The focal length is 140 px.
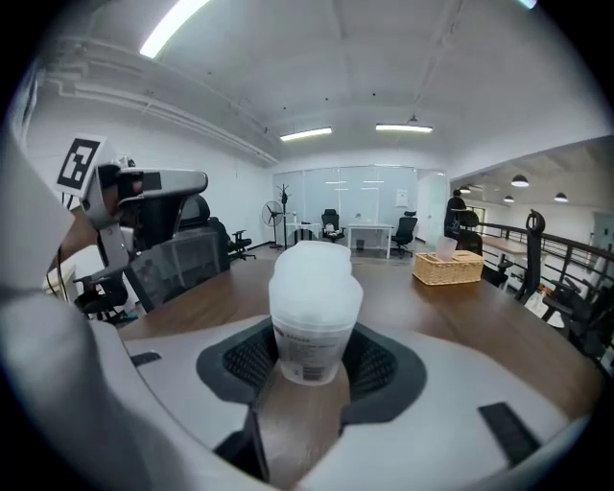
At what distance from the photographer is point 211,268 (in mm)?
597

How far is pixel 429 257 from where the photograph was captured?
484 millimetres

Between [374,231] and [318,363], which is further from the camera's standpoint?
[374,231]

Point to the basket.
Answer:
(447, 268)

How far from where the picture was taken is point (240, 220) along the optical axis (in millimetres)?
3476

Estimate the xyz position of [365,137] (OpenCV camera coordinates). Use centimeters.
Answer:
(148.4, -295.7, 327.2)

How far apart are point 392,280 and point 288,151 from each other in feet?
15.686

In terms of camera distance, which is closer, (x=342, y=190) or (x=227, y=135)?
(x=227, y=135)

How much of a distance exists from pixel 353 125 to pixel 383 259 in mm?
3578

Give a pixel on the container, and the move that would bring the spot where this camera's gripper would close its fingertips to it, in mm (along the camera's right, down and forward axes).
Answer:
[314, 308], offset (9, -19, -30)

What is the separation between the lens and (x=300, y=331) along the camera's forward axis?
0.253ft

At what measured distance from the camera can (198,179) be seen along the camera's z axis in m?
0.126

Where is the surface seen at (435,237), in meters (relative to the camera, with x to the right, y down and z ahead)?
(3.729, -0.259, 3.555)

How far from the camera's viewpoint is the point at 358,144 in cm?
337.5

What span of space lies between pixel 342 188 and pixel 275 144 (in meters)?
2.565

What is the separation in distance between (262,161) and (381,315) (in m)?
4.933

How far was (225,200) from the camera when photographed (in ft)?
9.843

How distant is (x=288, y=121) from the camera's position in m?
2.899

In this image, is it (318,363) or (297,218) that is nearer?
(318,363)
